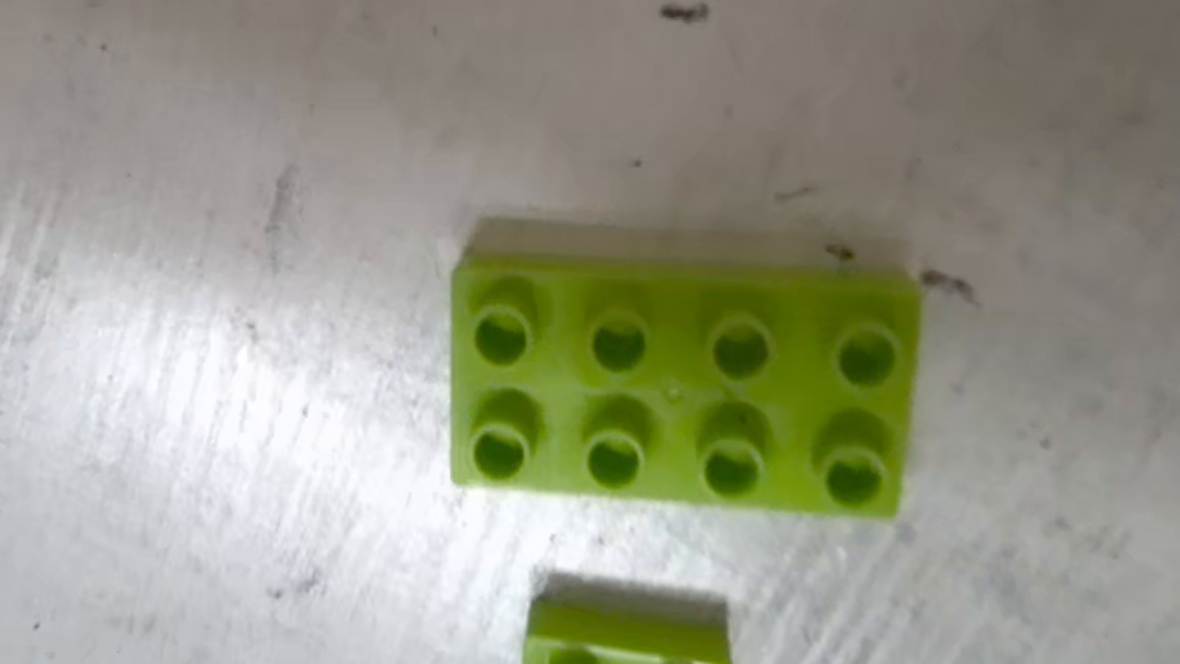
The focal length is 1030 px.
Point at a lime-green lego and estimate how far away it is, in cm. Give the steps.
Pixel: (718, 386)
Opposite edges: (451, 372), (910, 398)
Apparent size = √((910 - 451)² + (398 - 372)²) = 460 px
Actual size ≈ 6.4 cm
Distance = focal length × actual size / apparent size = 1030 × 6.4 / 460 = 14.3 cm
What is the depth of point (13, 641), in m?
0.187
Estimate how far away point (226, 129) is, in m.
0.158
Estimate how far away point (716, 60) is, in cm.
14.7
